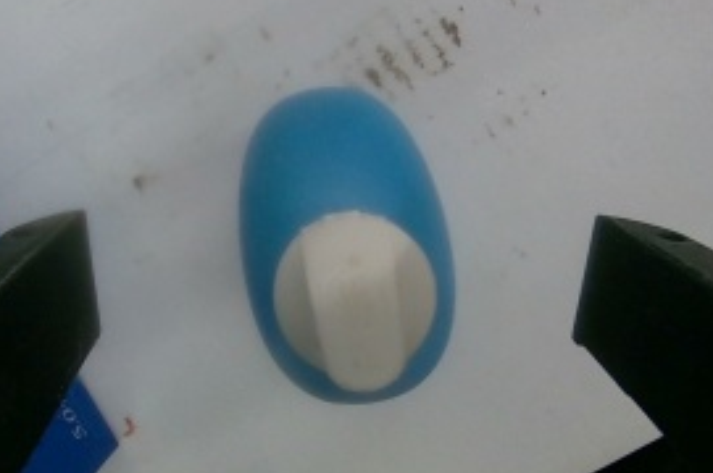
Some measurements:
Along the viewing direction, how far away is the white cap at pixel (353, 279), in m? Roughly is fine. 0.11 meters
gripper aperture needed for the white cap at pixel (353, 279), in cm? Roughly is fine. 3 centimeters
